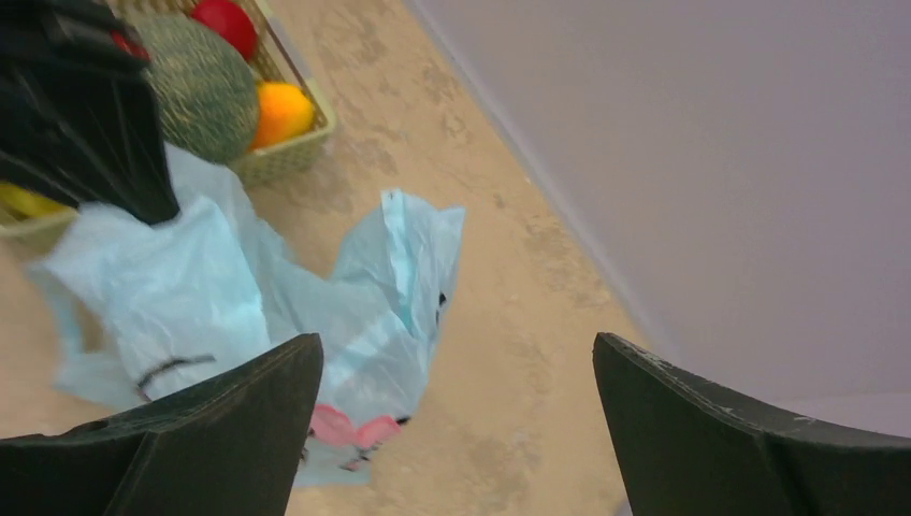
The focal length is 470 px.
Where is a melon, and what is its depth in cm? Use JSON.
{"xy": [198, 74], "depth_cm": 32.8}
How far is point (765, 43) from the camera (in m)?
0.434
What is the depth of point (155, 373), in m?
0.183
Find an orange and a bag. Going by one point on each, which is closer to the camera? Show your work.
Orange: at (286, 108), depth ≈ 44.4 cm
Bag: at (194, 289), depth ≈ 19.5 cm
Compare the depths: 19.5 < 44.4
Answer: bag
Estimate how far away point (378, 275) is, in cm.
25.7
